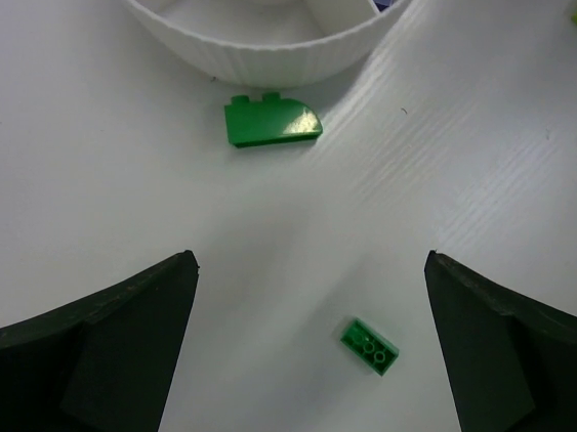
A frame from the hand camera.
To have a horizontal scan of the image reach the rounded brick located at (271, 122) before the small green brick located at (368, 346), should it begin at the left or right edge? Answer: left
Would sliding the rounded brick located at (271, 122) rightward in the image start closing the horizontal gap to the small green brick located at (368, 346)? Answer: yes
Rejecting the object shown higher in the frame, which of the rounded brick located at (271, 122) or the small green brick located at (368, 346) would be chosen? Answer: the small green brick
